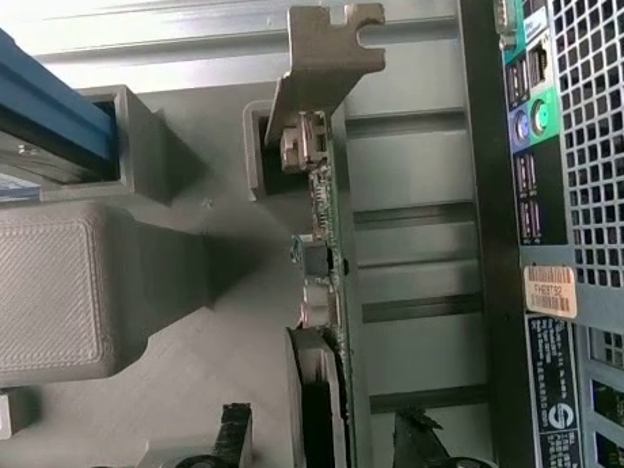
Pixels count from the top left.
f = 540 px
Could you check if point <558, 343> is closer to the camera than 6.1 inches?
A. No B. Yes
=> A
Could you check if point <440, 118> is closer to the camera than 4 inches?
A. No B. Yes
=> A
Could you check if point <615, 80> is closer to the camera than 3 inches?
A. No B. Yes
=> A
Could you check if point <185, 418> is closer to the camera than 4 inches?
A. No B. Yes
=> A
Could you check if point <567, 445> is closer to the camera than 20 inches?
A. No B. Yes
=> B
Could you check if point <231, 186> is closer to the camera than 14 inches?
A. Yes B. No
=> A
